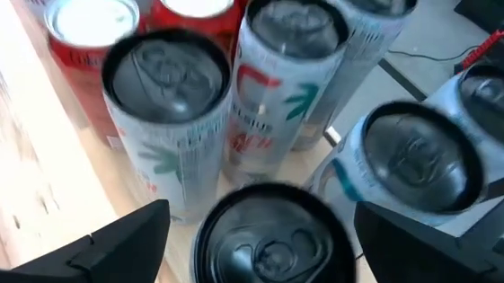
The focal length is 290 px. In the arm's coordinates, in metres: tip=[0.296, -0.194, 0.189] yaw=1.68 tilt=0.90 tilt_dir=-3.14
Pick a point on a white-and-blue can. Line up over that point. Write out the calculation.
White-and-blue can: pixel (274, 256)
Going straight down, the gripper lands at: (252, 234)
Error right in the picture: about 0.009 m
Error up in the picture: about -0.010 m
Picture right, in the arm's axes = (cos(yaw), sin(yaw)) = (cos(1.68), sin(1.68)) = (-0.109, 0.994)
Picture up, in the arm's axes = (-sin(yaw), cos(yaw)) = (-0.994, -0.109)
Move = error right * picture right + error up * picture up = 0.009 * (-0.109, 0.994) + (-0.010) * (-0.994, -0.109) = (0.009, 0.010) m
Target = tip + move = (0.296, -0.194) + (0.009, 0.010) = (0.305, -0.184) m
Distance to move = sqrt(0.009^2 + 0.010^2) = 0.013 m
Lined up already (within 0.02 m)? 0.013 < 0.02, so yes
